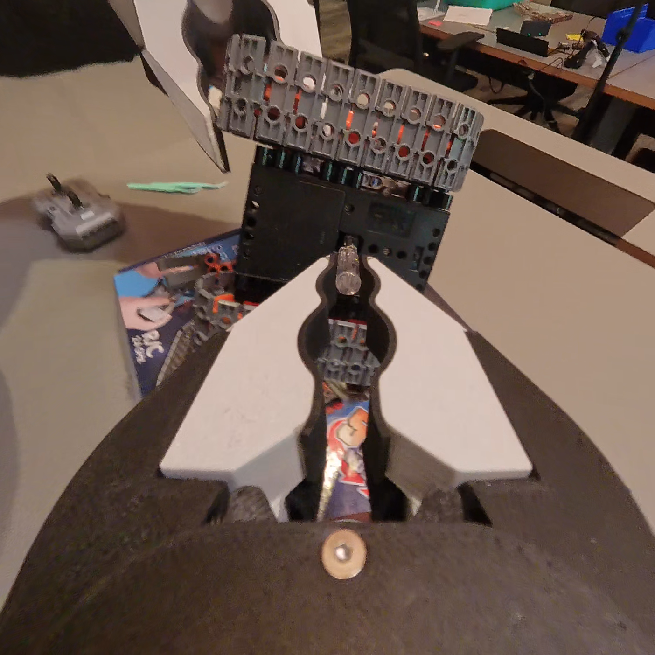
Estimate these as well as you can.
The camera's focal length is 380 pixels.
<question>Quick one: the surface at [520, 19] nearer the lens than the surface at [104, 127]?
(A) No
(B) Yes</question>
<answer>(A)</answer>
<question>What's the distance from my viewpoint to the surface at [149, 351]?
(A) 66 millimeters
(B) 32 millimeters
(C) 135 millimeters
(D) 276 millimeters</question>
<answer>(D)</answer>
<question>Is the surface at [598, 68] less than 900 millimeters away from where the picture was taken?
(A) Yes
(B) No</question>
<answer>(B)</answer>
